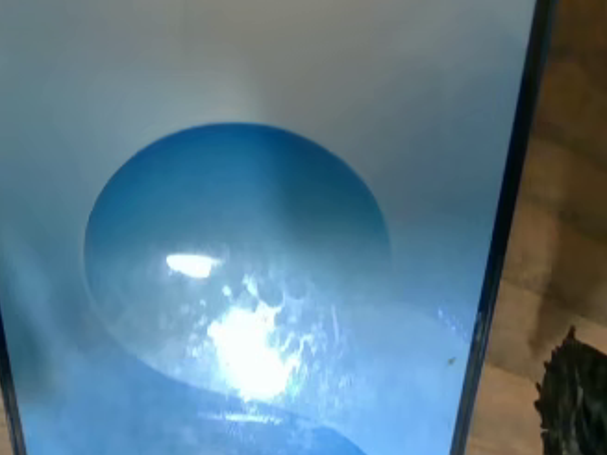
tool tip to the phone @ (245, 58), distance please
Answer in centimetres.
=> 5.1
